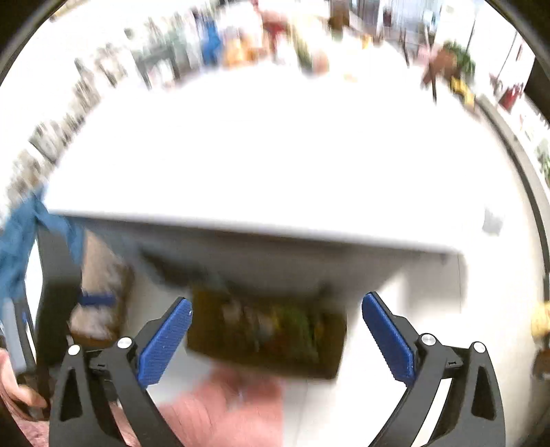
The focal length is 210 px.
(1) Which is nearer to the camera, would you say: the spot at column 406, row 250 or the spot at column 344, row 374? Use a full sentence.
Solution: Checking the spot at column 406, row 250 against the spot at column 344, row 374, the one with less depth is the spot at column 406, row 250.
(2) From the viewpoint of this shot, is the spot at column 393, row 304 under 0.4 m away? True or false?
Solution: false
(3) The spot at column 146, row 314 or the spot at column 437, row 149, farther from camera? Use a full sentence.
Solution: From the camera's viewpoint, the farther of the spot at column 146, row 314 and the spot at column 437, row 149 is the spot at column 146, row 314.
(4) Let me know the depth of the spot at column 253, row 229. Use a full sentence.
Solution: The depth at the spot at column 253, row 229 is 0.19 m.
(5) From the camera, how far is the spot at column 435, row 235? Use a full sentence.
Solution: The camera sees the spot at column 435, row 235 at a depth of 0.16 m.
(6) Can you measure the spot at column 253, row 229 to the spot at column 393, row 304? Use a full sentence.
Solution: distance from the spot at column 253, row 229 to the spot at column 393, row 304 is roughly 0.83 m
